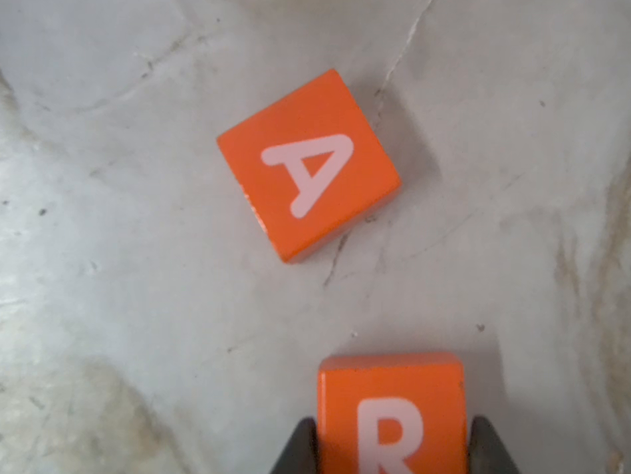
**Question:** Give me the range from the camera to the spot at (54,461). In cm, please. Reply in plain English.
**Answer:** Estimated at 11.1 cm.

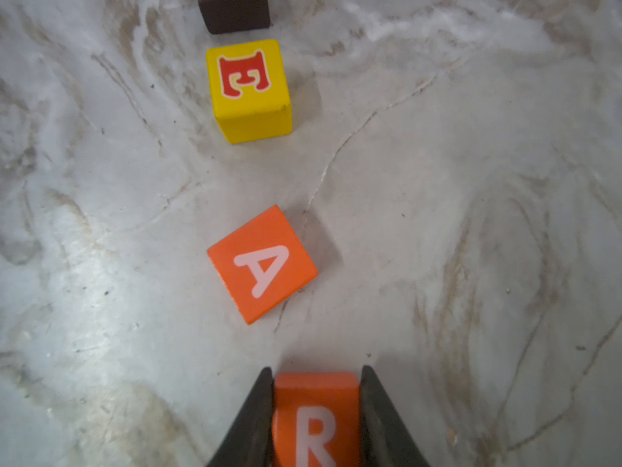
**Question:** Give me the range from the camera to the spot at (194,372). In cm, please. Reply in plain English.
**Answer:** Estimated at 9.9 cm.

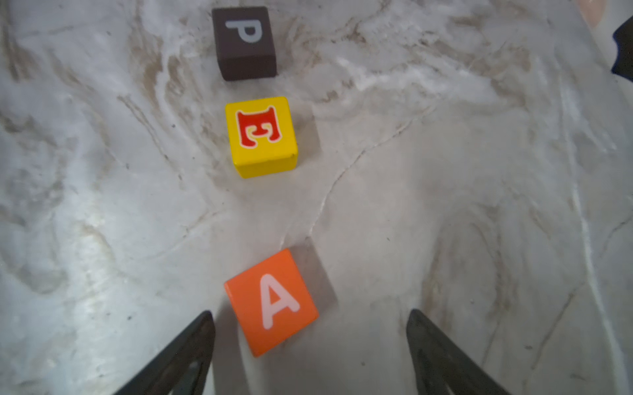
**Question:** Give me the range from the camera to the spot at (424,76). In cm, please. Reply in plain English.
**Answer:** Estimated at 14.0 cm.

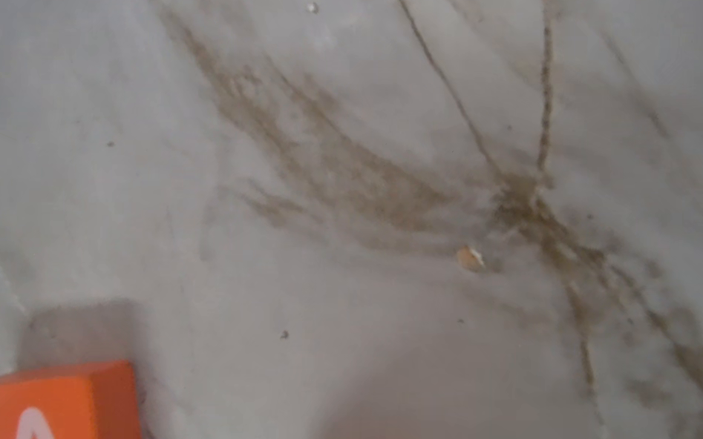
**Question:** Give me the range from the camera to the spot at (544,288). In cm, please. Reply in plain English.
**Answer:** Estimated at 9.8 cm.

